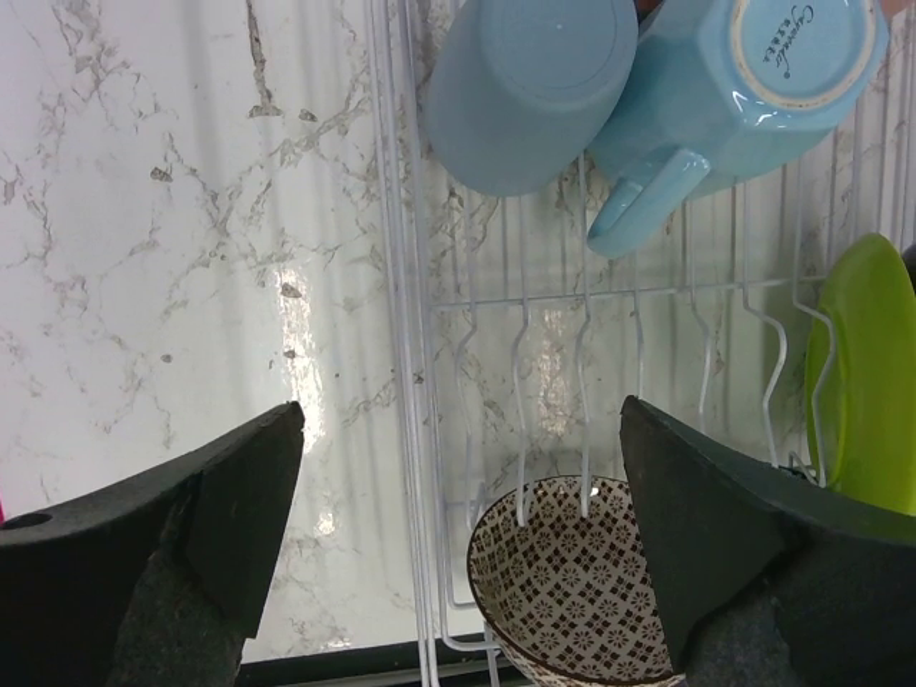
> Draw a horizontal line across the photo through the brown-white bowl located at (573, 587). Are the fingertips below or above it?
Above
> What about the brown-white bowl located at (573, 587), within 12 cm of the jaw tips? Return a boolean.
False
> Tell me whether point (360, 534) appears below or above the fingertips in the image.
Below
